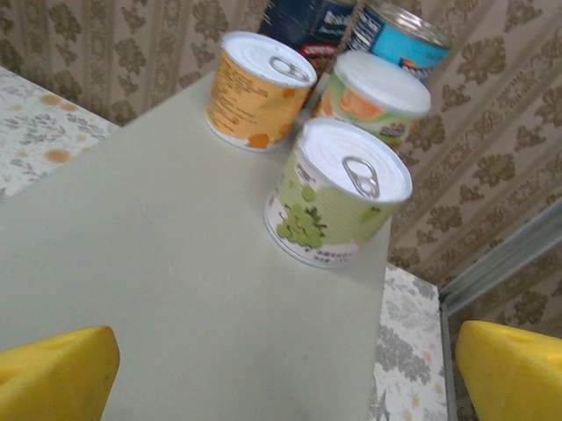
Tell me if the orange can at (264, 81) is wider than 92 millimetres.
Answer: no
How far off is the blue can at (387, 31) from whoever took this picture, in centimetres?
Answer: approximately 26.8 centimetres
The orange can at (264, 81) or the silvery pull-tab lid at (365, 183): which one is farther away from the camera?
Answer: the orange can
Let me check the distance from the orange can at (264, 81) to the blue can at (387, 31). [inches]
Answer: approximately 4.5 inches
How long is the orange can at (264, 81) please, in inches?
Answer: approximately 3.7 inches
